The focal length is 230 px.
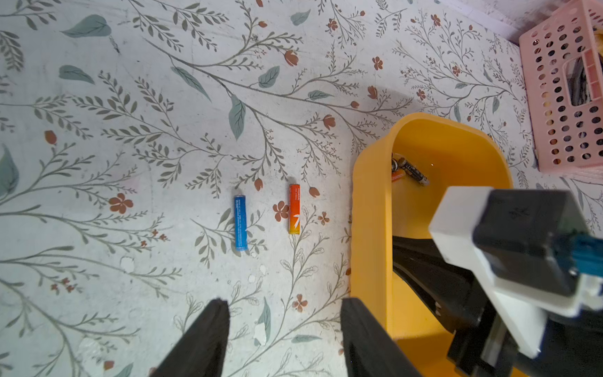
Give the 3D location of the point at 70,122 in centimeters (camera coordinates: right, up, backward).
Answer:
(-17.0, 4.6, -16.3)

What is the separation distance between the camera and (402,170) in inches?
10.64

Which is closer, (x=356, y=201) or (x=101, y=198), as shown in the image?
(x=101, y=198)

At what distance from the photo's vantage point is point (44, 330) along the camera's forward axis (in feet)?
0.486

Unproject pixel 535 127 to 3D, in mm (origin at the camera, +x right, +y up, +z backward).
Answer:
(368, 91, -379)

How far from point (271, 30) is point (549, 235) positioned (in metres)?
0.252

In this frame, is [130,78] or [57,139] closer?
[57,139]

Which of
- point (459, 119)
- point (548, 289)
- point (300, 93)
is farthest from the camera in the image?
point (459, 119)

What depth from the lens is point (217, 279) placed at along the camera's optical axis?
190 mm

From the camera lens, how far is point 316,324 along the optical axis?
218 mm

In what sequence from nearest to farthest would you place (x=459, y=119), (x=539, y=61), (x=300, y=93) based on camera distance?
(x=300, y=93) → (x=459, y=119) → (x=539, y=61)

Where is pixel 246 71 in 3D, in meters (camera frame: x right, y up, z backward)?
(-0.053, 0.105, -0.218)

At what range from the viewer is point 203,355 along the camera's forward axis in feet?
0.227

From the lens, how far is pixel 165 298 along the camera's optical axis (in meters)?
0.175

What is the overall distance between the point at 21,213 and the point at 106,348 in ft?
0.337

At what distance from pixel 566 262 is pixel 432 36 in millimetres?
332

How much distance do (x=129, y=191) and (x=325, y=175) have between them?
168 mm

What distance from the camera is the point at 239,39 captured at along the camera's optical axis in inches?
8.62

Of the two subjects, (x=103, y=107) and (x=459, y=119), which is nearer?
(x=103, y=107)

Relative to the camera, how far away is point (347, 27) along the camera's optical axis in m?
0.269

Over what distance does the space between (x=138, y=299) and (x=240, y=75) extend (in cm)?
19.1

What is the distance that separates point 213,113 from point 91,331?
0.173 meters

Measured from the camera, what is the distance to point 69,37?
167 mm
